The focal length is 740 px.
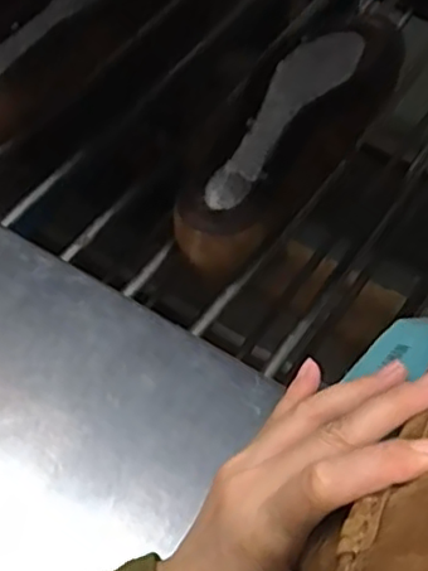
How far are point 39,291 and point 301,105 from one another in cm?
26.3

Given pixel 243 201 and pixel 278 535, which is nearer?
pixel 278 535

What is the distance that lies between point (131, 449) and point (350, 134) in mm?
340

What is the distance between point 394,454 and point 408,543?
0.038 m

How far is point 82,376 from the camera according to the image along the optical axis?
19.30 inches

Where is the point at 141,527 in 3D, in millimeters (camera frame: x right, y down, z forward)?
(-43, 144, 425)

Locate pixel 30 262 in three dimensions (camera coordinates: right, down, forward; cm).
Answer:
(-13.6, -1.6, 55.1)

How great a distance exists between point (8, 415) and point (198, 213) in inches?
8.31

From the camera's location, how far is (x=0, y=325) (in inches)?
20.18

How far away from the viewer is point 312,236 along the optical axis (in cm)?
97.7

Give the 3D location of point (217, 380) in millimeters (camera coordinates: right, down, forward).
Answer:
(2, 64, 501)

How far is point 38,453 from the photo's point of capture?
451 millimetres

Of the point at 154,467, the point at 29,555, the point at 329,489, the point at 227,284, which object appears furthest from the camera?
the point at 227,284

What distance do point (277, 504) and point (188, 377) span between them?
0.246 metres

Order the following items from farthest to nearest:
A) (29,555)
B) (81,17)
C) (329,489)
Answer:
1. (81,17)
2. (29,555)
3. (329,489)

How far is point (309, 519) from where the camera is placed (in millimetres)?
250

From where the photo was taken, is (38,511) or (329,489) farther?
(38,511)

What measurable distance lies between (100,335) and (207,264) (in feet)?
0.376

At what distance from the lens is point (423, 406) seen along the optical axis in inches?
11.14

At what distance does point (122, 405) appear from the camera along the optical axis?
480mm

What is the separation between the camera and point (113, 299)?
21.20 inches

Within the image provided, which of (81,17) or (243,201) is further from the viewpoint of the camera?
(81,17)

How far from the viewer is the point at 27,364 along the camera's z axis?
1.616 feet
